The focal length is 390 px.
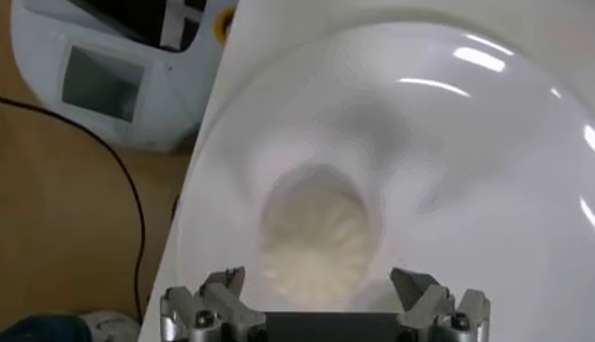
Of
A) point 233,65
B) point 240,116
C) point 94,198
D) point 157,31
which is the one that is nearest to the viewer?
point 240,116

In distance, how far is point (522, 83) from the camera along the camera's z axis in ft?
0.90

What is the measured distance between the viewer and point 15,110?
3.594 feet

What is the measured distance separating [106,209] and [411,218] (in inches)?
38.85

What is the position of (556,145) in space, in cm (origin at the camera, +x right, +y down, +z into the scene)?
(18.5, -1.8, 27.5)

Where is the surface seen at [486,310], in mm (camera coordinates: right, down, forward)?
(79, 59, 160)

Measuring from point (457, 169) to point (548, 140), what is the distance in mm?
65

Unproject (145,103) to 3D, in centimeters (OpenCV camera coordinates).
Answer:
(-32.9, -14.6, 85.3)

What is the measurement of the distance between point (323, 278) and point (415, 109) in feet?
0.46

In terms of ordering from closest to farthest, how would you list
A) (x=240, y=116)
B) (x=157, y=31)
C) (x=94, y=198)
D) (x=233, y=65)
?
(x=240, y=116), (x=233, y=65), (x=157, y=31), (x=94, y=198)

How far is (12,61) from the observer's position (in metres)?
1.11

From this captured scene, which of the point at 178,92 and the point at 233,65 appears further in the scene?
the point at 178,92

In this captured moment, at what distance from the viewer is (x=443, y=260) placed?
283 mm

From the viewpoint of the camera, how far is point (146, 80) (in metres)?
0.85

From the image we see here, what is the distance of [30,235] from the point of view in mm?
1066

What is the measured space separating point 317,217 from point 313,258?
2.7 centimetres

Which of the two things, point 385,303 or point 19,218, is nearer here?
point 385,303

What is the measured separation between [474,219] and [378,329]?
6.56 inches

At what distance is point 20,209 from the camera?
107.3 centimetres

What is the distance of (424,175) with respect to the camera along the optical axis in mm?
287

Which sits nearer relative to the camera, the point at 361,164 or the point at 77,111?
the point at 361,164

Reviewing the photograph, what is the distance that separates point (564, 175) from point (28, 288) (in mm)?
1252

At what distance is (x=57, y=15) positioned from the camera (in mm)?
850
